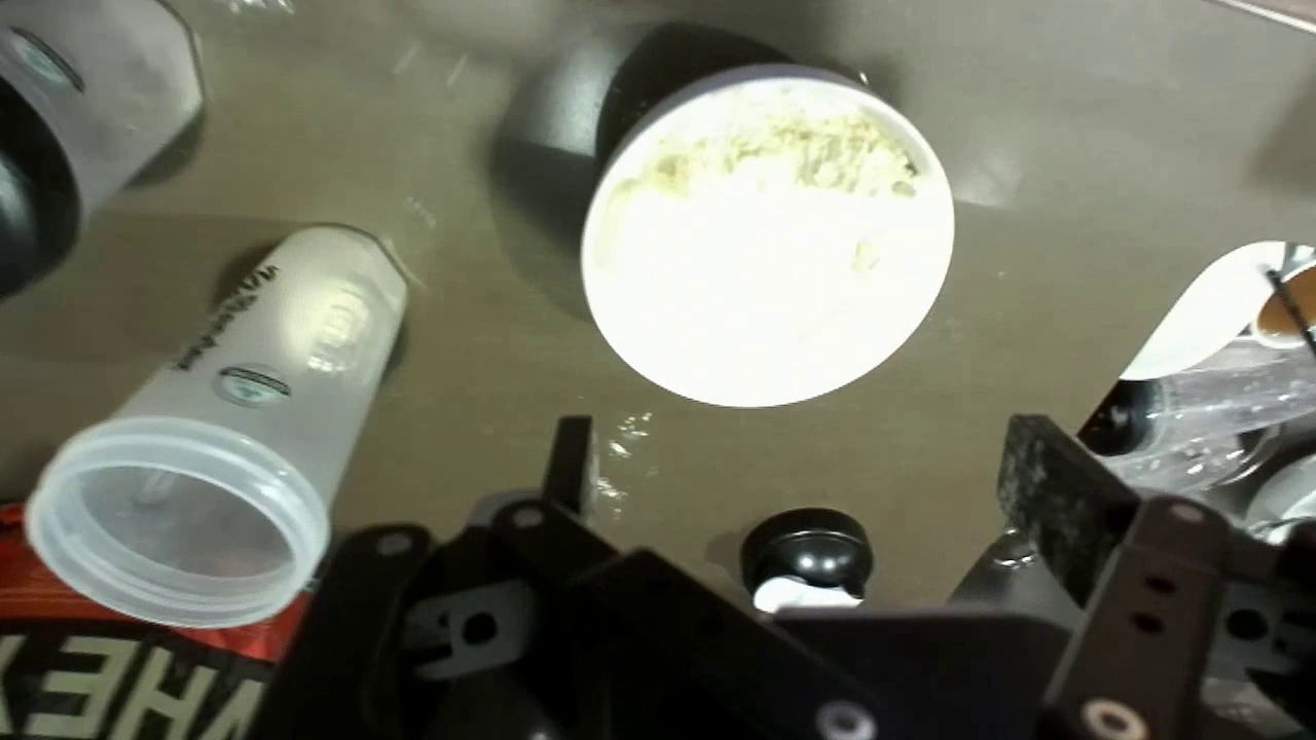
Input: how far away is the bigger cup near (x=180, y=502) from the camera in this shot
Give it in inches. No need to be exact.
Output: 12 inches
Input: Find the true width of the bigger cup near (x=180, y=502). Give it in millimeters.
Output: 88 millimeters
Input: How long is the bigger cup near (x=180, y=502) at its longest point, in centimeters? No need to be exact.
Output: 18 centimeters
